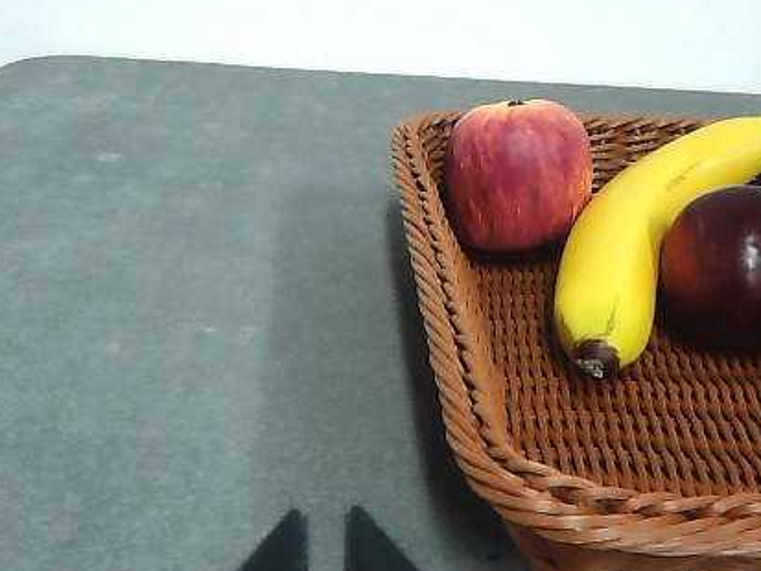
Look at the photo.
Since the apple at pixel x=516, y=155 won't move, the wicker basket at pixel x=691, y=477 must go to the left in the image to meet it.
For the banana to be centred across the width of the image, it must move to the left.
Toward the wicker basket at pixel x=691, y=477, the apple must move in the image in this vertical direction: down.
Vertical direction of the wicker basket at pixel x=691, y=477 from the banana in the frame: down
